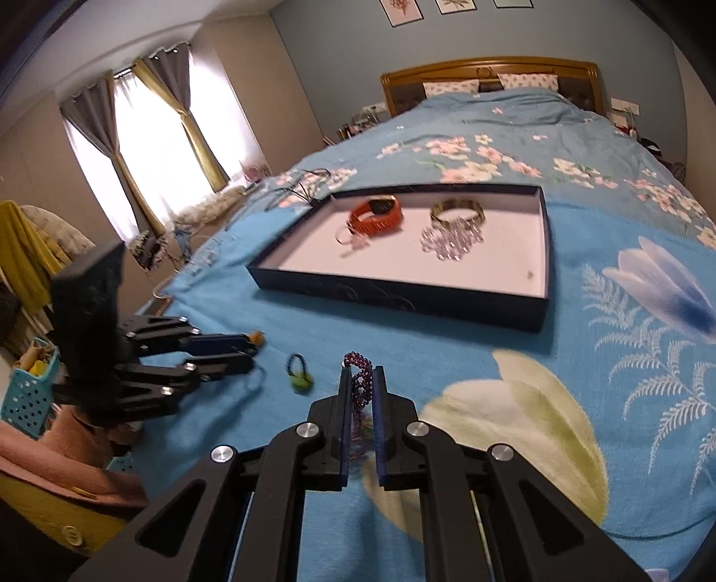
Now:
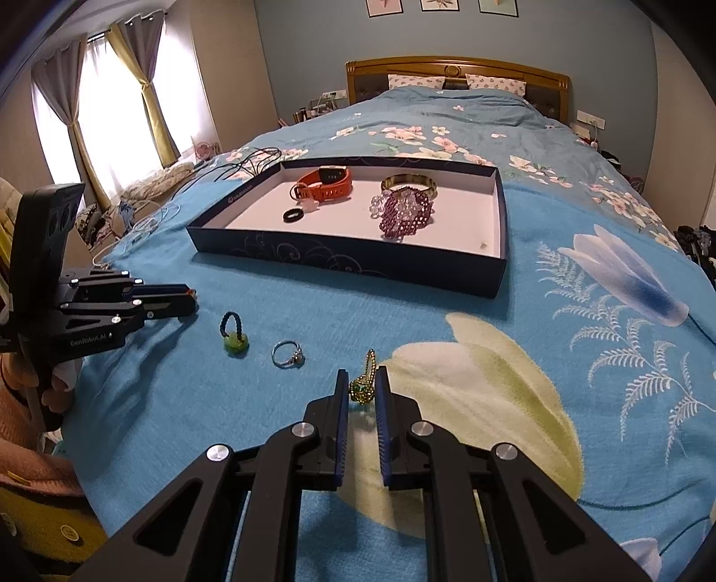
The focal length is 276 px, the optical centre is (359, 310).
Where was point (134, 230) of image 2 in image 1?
[193, 262]
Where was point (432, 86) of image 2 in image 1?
[467, 90]
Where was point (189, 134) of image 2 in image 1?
[236, 158]
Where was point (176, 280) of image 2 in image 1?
[239, 318]
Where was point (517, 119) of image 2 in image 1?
[556, 116]
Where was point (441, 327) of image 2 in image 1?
[488, 364]
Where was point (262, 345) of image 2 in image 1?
[326, 383]
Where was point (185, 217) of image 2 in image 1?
[243, 251]
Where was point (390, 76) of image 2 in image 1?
[426, 85]
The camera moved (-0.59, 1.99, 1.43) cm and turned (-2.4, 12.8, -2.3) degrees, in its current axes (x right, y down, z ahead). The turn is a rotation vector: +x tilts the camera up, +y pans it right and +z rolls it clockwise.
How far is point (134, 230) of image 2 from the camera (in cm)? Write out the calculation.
In image 1: (193, 262)
Lens distortion: too large to triangulate
Estimated depth ≈ 36.9 cm
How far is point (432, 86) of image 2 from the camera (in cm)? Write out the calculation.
In image 1: (467, 90)
Lens distortion: too large to triangulate
Estimated depth ≈ 143.7 cm
